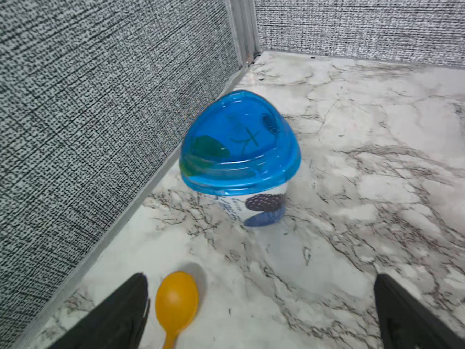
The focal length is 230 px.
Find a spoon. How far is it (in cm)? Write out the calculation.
Location: (176, 300)
Edges: (155, 313), (196, 313)
Size in the image = 196 − 155 = 41 px
True size ≈ 3.6 cm
Distance = focal length × true size ÷ size in the image = 230 × 3.6 ÷ 41 = 20.2 cm
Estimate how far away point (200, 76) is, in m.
0.43
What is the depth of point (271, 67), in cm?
42.1
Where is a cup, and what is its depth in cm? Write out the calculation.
Location: (240, 158)
Edges: (195, 121), (286, 184)
Size in the image = √((286 − 195)² + (184 − 121)²) = 111 px
True size ≈ 8.5 cm
Distance = focal length × true size ÷ size in the image = 230 × 8.5 ÷ 111 = 17.6 cm
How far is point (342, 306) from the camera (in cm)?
18.7
